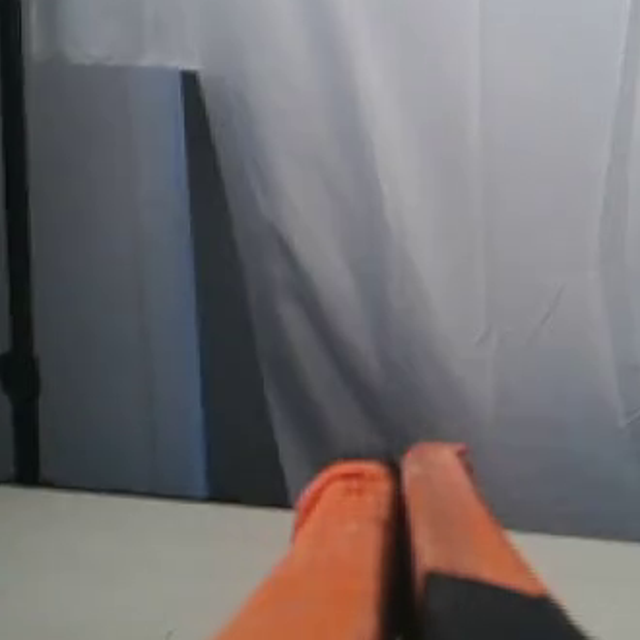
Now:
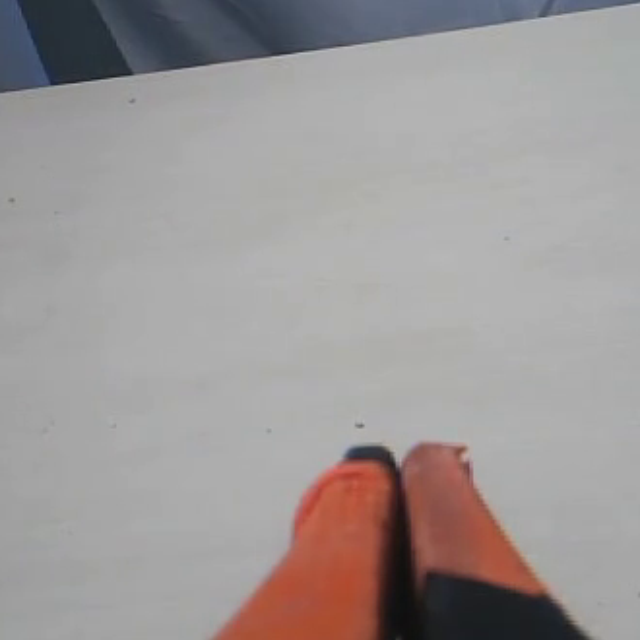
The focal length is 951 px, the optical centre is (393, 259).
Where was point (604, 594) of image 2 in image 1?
out of view
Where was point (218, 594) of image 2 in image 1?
out of view
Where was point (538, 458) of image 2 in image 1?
out of view
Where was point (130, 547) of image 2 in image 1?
out of view
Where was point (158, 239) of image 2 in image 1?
out of view
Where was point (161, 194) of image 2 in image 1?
out of view
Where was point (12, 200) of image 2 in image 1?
out of view
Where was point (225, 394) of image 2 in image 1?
out of view
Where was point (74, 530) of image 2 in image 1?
out of view
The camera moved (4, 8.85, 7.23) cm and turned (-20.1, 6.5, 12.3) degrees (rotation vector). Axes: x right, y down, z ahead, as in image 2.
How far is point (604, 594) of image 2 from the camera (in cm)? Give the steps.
In image 1: out of view, so can't triangulate
Depth ~ 29.2 cm
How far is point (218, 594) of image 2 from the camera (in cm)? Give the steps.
In image 1: out of view, so can't triangulate
Depth ~ 31.0 cm
